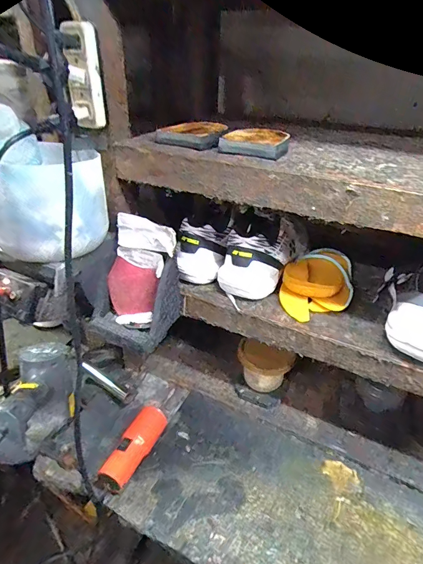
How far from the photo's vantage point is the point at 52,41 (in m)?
0.406

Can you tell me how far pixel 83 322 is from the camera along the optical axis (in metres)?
0.565

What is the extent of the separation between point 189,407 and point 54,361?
0.235 metres

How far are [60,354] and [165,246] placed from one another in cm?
26.3

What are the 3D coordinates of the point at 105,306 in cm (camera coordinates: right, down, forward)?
(-16.0, 3.6, 55.2)

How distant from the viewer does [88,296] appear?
548 mm

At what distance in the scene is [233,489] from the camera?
1.690 feet

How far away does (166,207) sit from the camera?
1.851 ft

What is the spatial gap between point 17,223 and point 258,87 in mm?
543

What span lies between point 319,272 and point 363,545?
0.363 m

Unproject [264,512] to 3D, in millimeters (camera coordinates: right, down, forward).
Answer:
(71, 307, 490)

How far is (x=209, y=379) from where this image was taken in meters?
0.675

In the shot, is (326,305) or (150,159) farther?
(326,305)

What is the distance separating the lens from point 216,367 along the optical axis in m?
0.697

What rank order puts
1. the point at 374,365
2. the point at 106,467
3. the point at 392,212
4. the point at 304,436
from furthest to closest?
the point at 304,436
the point at 106,467
the point at 374,365
the point at 392,212

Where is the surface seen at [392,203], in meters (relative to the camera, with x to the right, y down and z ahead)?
(0.176, -0.076, 0.358)

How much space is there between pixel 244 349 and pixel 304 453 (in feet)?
0.601

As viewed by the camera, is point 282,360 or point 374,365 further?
point 282,360

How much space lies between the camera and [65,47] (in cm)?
41.2

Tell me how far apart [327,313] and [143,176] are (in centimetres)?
31.2

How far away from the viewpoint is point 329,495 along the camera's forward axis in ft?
1.689

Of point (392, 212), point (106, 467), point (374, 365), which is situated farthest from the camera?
point (106, 467)

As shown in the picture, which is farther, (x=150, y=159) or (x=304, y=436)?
(x=304, y=436)
